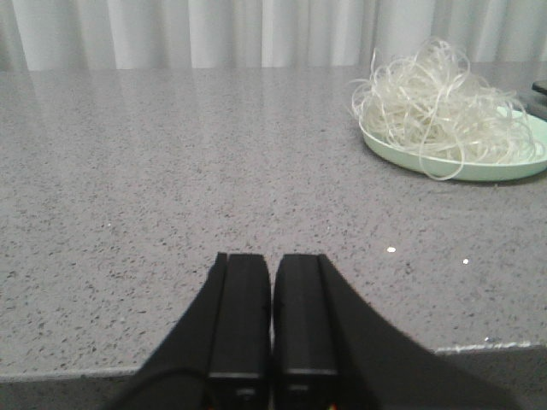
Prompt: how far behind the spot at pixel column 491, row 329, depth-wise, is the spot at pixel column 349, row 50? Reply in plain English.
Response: 55.7cm behind.

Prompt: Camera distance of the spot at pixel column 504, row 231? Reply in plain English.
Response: It's about 28.4cm away.

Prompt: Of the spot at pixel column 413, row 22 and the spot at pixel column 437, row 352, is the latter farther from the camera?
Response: no

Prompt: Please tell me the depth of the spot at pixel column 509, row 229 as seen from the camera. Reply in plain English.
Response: It's about 28.6cm away.

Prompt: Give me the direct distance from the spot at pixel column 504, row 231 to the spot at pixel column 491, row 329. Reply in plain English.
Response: The distance is about 9.8cm.

